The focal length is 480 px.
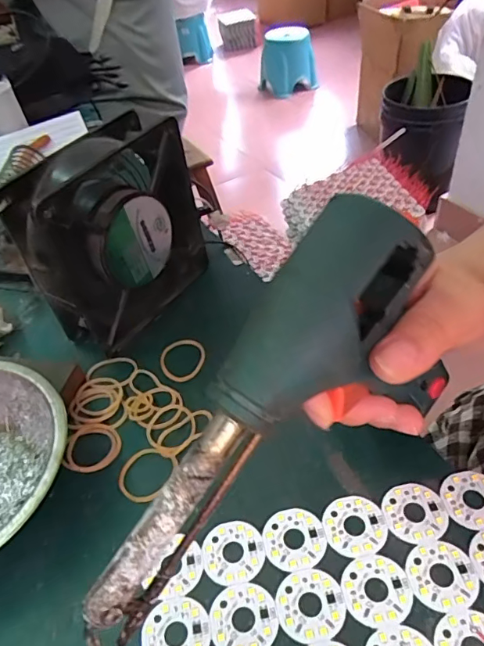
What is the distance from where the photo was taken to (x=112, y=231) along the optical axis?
30.2cm

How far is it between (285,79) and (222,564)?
283.7 centimetres

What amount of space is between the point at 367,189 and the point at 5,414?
0.91m

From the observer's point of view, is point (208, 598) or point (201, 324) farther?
point (201, 324)

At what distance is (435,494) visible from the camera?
23.6 cm

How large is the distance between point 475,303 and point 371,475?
0.11m

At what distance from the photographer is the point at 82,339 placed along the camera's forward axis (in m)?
0.35

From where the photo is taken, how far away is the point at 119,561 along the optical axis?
0.514 ft

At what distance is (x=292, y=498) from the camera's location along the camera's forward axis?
244 mm

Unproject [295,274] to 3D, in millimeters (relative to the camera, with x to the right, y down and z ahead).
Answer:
(18, -15, 160)

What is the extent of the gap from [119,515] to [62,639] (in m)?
0.06

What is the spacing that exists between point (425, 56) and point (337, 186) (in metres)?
0.98

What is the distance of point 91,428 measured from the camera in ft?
0.96

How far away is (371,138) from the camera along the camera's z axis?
7.860 feet

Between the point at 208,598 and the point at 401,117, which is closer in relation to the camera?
the point at 208,598

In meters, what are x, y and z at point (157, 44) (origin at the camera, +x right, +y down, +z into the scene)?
(-0.172, -0.564, 1.042)

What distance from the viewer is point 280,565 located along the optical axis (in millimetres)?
220

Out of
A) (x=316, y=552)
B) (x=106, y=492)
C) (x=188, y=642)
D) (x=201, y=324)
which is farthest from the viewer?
(x=201, y=324)

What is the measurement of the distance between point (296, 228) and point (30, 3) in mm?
617

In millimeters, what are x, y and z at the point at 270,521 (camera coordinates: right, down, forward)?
(15, 102, 236)

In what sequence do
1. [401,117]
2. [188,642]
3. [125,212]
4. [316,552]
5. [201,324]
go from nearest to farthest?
[188,642]
[316,552]
[125,212]
[201,324]
[401,117]

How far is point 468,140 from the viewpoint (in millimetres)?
1420
